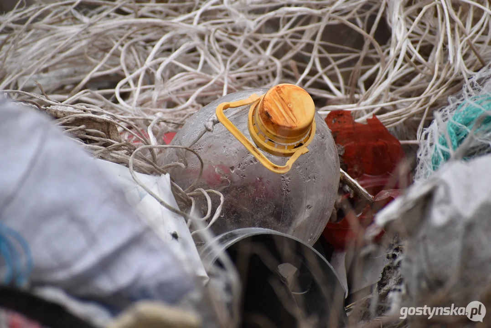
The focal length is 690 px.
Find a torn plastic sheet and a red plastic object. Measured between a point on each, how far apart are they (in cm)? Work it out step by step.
Torn plastic sheet: pixel (159, 214), depth ≈ 56.0 cm
Red plastic object: pixel (365, 168), depth ≈ 76.1 cm
Offset across the image ≈ 20.7 cm
Depth offset = 76.1 - 56.0 = 20.1 cm
Total distance = sqrt(offset across the image^2 + depth offset^2) = sqrt(20.7^2 + 20.1^2) = 28.9 cm
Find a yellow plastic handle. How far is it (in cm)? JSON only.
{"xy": [248, 142], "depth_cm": 59.7}
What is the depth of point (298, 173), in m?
0.655
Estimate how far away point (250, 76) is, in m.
0.907
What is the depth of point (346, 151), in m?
0.766
